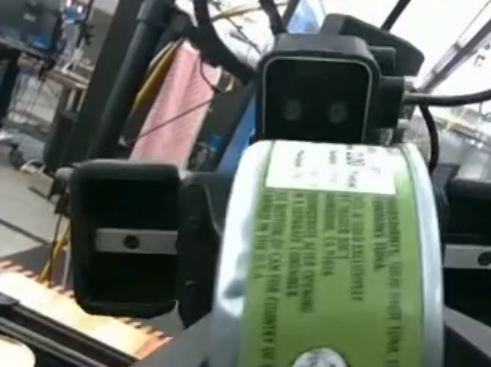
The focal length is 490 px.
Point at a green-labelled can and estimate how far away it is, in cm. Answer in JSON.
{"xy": [330, 349], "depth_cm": 7.1}
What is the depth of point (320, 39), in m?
0.19
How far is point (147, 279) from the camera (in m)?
0.20
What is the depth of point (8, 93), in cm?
402.1
